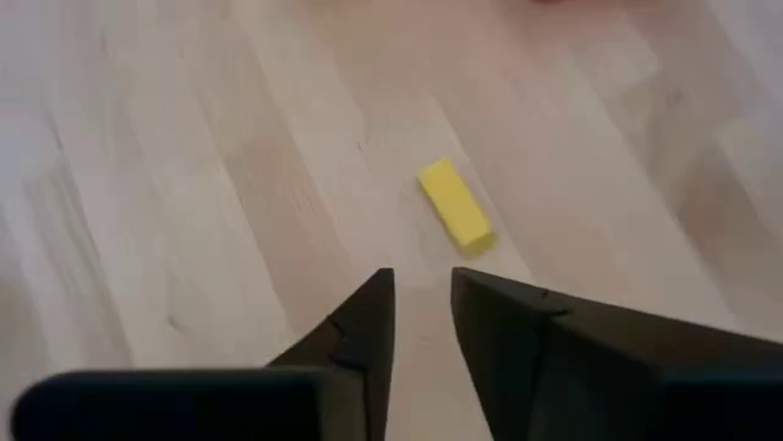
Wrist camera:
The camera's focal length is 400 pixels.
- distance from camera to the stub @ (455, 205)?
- It's roughly 234 mm from the lens.
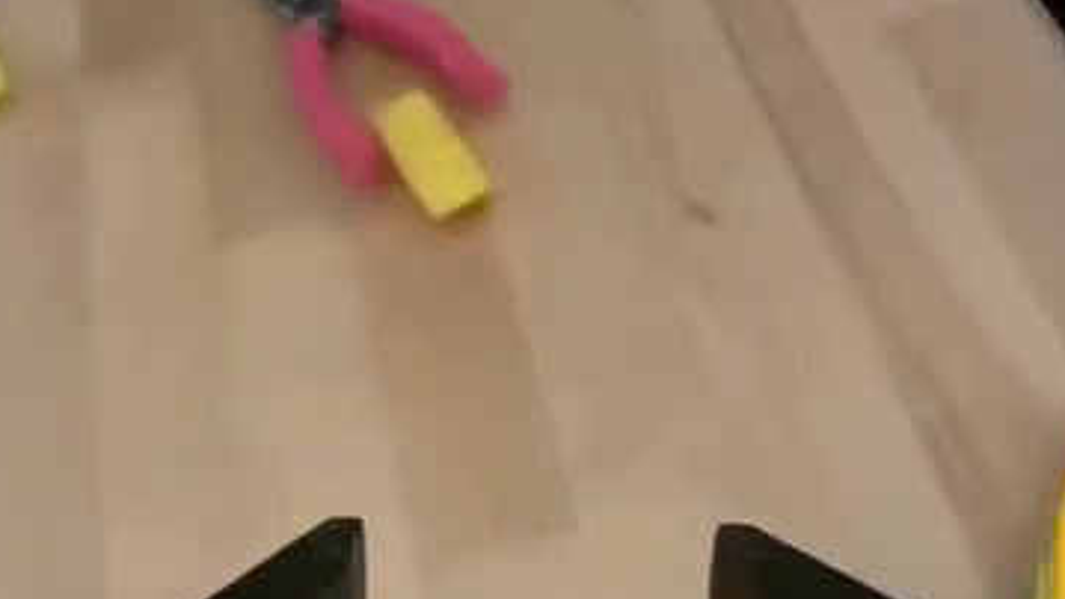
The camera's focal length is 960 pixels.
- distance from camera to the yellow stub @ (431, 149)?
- It's roughly 320 mm from the lens.
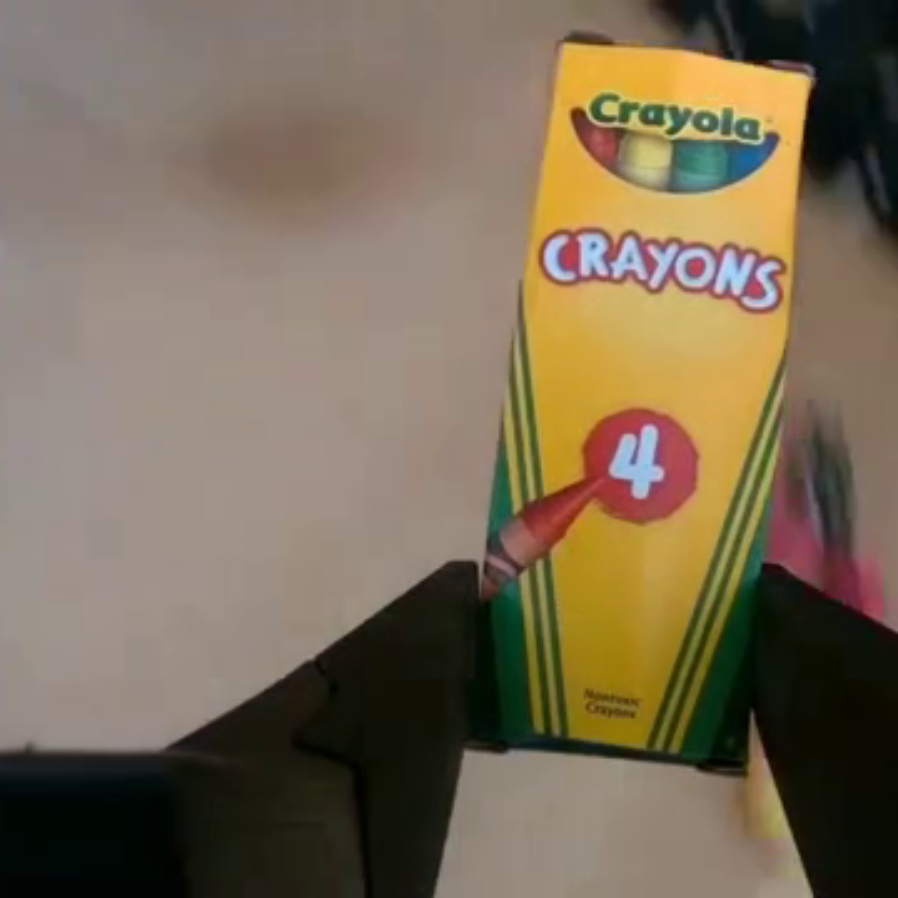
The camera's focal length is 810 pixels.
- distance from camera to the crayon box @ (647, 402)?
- It's roughly 105 mm from the lens.
